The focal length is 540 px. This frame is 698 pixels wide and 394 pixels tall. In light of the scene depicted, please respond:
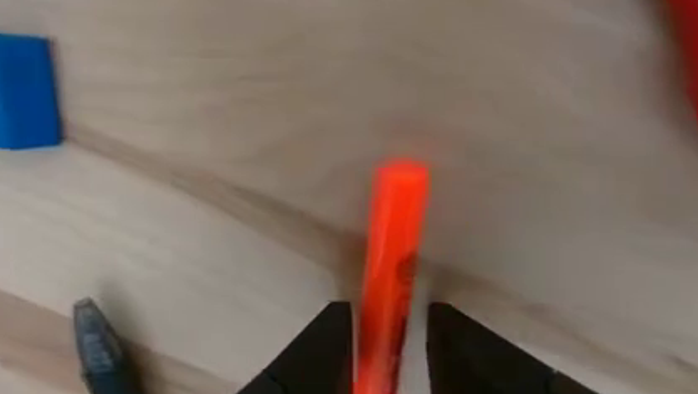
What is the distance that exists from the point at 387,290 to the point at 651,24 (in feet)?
0.206

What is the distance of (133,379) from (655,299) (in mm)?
117

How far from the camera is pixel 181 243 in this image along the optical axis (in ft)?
0.373

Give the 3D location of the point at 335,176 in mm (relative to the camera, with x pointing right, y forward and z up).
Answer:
(-3, 104, 4)

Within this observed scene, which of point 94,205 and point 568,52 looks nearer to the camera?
point 568,52

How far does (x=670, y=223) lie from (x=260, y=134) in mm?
77

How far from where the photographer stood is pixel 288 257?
11.2cm

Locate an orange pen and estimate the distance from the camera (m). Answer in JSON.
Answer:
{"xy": [387, 262], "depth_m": 0.102}

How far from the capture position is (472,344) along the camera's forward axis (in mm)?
83

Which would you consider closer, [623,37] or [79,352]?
[623,37]

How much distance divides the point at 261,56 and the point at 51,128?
4.5 cm

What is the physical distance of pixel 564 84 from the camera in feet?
0.306

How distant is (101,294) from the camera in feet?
0.399

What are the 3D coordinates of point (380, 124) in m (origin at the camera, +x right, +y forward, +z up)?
(0.006, 0.100, 0.013)

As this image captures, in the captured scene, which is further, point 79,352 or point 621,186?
point 79,352

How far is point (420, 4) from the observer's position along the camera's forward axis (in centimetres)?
9.1

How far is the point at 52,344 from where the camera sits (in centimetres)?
12.9

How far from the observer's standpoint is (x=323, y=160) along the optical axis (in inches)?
4.06
